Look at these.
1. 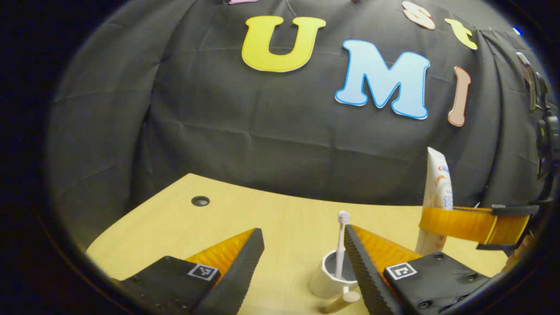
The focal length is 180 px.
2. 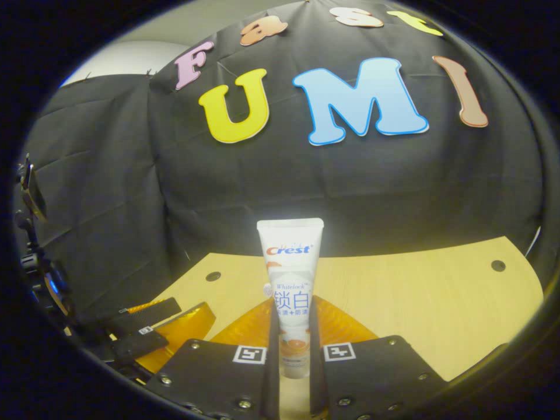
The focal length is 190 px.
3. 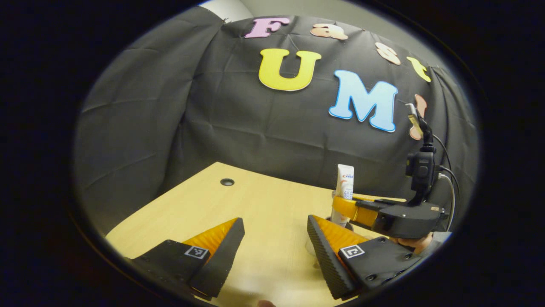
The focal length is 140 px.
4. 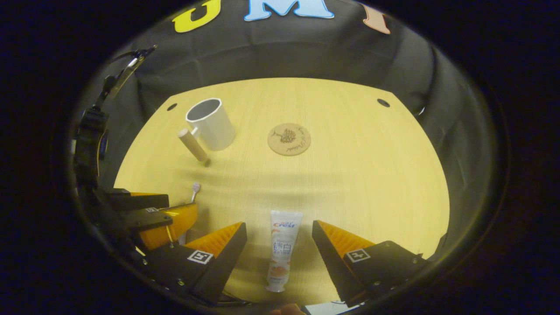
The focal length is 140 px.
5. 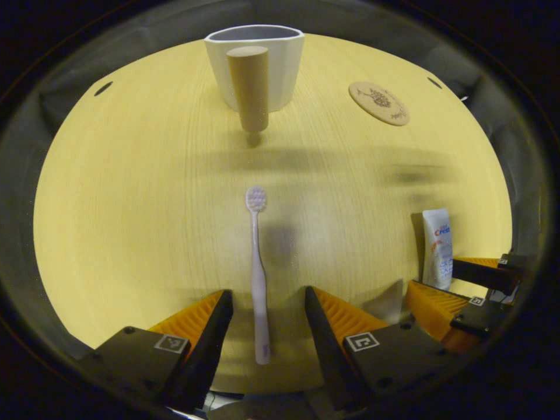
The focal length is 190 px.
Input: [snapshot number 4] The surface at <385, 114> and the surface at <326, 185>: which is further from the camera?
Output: The surface at <385, 114>
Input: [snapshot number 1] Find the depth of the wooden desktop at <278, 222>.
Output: About 434 millimeters
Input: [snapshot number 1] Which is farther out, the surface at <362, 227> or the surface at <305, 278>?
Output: The surface at <362, 227>
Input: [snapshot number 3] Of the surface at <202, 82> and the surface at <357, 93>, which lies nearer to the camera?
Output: The surface at <357, 93>
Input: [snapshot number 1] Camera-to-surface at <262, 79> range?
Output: About 635 millimeters
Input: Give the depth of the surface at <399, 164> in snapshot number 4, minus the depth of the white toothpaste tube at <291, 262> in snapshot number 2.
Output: 134 millimeters
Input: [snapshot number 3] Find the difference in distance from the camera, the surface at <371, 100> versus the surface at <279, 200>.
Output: About 95 millimeters
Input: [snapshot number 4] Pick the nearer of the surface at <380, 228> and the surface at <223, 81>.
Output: The surface at <380, 228>
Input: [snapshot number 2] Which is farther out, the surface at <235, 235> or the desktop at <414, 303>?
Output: The surface at <235, 235>
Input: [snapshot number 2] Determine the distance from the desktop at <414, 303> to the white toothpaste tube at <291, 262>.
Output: About 369 millimeters
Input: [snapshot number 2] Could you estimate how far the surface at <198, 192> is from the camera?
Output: About 772 millimeters
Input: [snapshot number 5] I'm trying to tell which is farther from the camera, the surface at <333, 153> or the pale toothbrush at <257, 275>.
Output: The surface at <333, 153>
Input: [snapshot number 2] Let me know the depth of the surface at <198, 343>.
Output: About 63 millimeters
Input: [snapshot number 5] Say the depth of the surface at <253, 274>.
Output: About 135 millimeters
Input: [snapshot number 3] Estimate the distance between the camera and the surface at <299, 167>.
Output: About 728 millimeters
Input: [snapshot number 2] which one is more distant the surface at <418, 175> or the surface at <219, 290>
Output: The surface at <219, 290>
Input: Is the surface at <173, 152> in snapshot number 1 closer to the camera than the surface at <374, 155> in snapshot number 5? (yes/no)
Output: No
